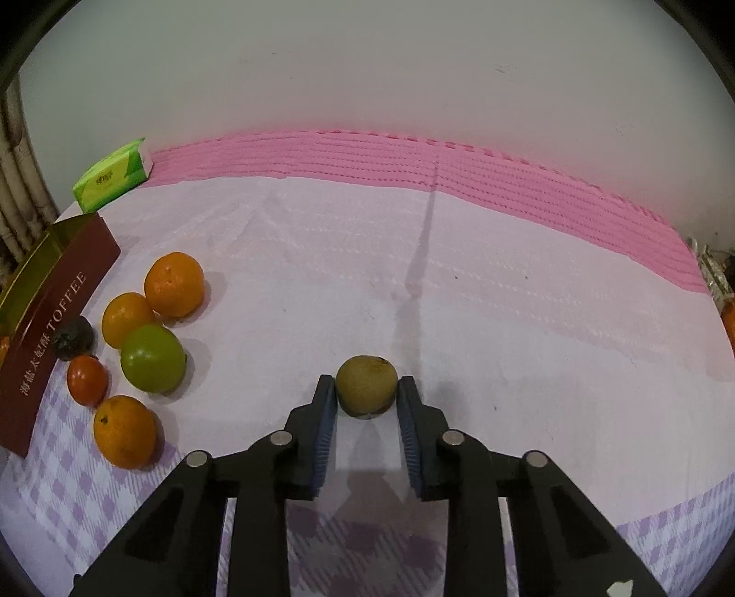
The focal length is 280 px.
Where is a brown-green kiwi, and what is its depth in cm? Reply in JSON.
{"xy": [366, 385], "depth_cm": 11.0}
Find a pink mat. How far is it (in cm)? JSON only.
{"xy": [460, 161], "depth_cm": 27.7}
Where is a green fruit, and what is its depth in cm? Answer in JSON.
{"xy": [153, 358], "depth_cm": 10.4}
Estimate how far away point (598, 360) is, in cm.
13.2
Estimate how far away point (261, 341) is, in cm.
14.2
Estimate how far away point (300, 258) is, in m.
0.180
